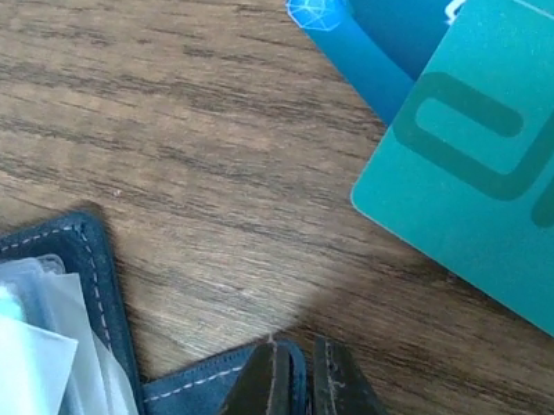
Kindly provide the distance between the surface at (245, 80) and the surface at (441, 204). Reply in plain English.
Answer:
The distance of the surface at (245, 80) from the surface at (441, 204) is about 1.7 inches.
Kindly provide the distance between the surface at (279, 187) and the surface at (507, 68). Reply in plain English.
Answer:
The distance of the surface at (279, 187) from the surface at (507, 68) is about 1.7 inches.
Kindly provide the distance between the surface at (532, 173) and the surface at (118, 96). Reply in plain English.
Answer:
The distance of the surface at (532, 173) from the surface at (118, 96) is about 3.1 inches.
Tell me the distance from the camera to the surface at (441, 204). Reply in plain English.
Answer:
The camera sees the surface at (441, 204) at a depth of 3.5 inches.
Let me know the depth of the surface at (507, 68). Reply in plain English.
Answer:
The camera sees the surface at (507, 68) at a depth of 3.3 inches.
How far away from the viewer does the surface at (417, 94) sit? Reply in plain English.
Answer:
Along the camera's viewing axis, the surface at (417, 94) is 3.5 inches out.
